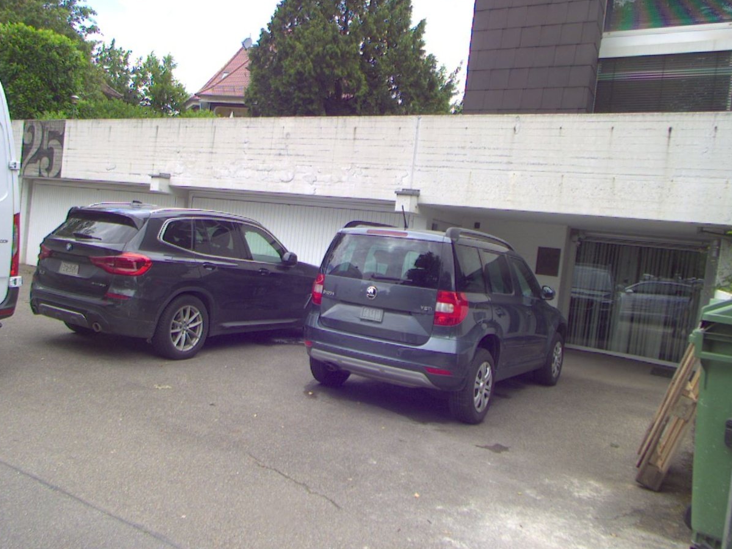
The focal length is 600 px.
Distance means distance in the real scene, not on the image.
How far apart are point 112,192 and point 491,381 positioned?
35.5 ft

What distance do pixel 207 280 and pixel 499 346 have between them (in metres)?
3.23

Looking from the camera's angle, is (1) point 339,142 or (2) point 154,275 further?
(1) point 339,142

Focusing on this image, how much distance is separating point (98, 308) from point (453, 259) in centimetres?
356

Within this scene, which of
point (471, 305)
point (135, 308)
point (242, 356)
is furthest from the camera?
point (242, 356)

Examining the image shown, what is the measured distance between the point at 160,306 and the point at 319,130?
503 cm

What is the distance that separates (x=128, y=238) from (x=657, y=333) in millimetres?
8730

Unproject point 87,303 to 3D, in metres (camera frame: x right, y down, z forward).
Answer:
(-2.83, 0.29, 5.94)

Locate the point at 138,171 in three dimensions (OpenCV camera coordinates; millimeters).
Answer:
(-4765, -2072, 12264)

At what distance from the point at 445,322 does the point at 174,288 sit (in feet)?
9.68

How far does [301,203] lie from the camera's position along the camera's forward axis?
436 inches

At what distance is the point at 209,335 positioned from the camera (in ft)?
22.7

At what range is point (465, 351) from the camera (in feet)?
16.7

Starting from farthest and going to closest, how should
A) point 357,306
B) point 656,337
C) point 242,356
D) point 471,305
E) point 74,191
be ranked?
point 74,191, point 656,337, point 242,356, point 357,306, point 471,305

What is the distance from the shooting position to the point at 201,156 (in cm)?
1142

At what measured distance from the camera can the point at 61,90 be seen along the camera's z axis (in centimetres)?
1506

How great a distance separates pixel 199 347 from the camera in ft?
22.3

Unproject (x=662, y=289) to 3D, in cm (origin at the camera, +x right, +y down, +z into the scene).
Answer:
(497, 23, 1051)

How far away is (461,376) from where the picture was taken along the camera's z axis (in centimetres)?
506

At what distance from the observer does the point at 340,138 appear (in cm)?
1000

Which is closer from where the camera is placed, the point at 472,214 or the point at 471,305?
the point at 471,305

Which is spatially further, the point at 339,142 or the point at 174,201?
the point at 174,201

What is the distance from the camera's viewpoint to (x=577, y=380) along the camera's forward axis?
322 inches
